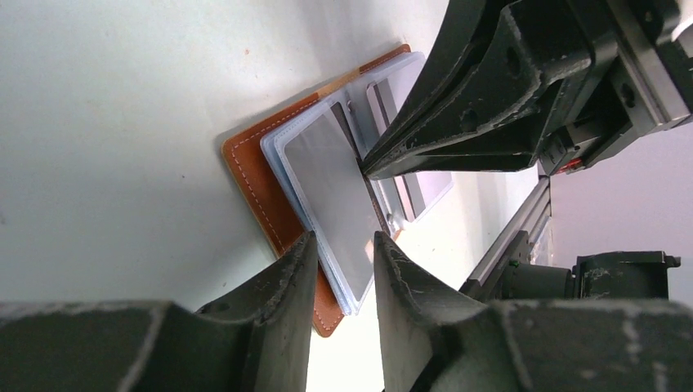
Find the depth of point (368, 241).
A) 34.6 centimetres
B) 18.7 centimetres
B)

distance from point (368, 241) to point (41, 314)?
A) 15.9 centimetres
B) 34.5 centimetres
A)

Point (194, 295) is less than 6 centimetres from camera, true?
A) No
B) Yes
A)

